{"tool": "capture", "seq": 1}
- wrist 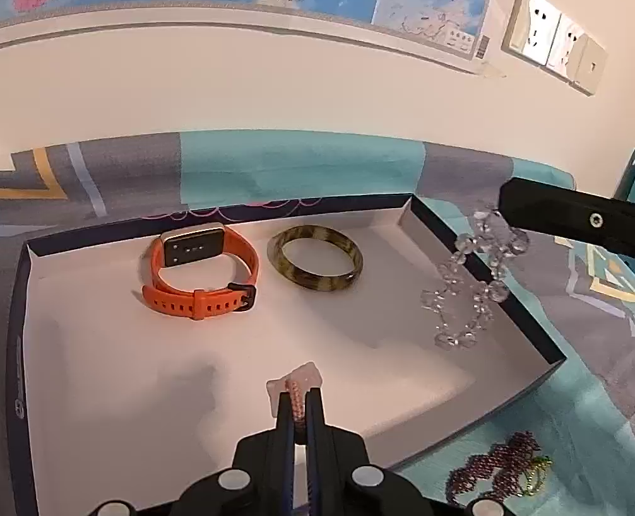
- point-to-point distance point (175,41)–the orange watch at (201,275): 184 millimetres
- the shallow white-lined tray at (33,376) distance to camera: 150 millimetres
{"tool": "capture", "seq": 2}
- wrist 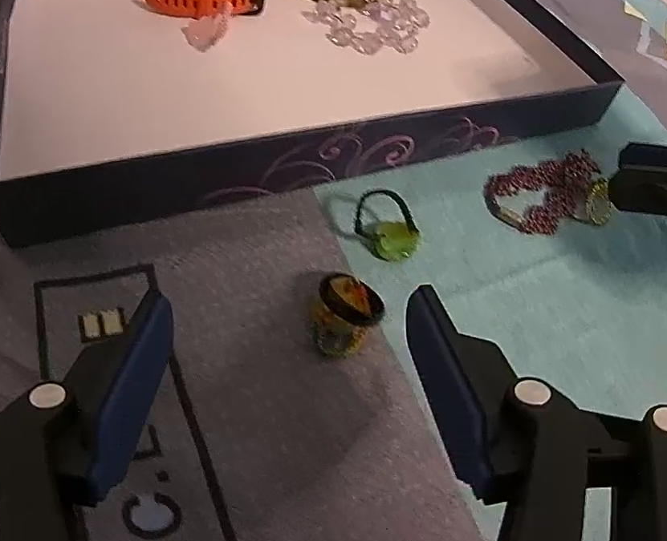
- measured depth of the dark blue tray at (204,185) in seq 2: 151 millimetres
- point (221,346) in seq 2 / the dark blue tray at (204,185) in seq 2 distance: 51 millimetres
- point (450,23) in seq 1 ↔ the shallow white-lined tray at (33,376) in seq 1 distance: 445 millimetres
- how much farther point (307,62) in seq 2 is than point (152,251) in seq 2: 66 millimetres
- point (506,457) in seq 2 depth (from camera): 73 millimetres
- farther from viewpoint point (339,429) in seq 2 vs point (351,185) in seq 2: point (351,185) in seq 2
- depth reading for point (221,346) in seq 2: 141 millimetres
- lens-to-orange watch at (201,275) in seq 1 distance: 234 millimetres
